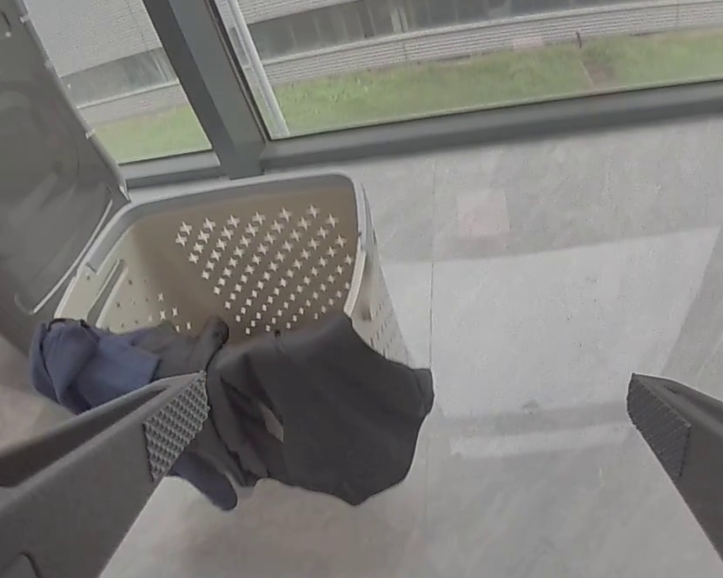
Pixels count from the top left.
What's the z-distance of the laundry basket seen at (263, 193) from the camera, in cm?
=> 58.6
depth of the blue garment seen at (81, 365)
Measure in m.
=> 0.444
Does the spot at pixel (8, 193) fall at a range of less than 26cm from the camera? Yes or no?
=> No.
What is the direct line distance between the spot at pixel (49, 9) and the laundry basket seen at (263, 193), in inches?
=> 40.9
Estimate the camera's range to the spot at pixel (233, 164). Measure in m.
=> 1.138
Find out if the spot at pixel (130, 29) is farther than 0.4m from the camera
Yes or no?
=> Yes.
